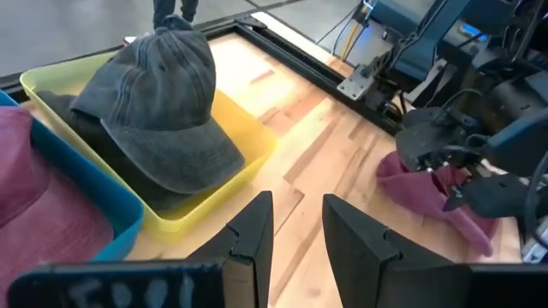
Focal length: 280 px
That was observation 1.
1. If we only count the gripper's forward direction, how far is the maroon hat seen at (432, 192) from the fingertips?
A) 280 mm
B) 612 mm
A
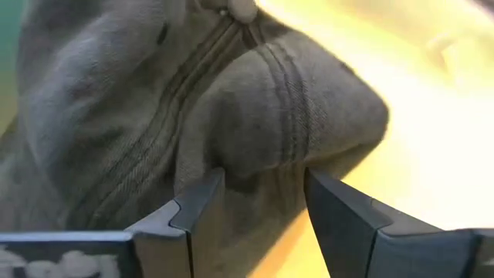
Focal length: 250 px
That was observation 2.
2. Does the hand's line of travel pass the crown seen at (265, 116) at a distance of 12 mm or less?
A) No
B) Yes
A
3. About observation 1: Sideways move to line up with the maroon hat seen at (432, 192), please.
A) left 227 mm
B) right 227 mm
B
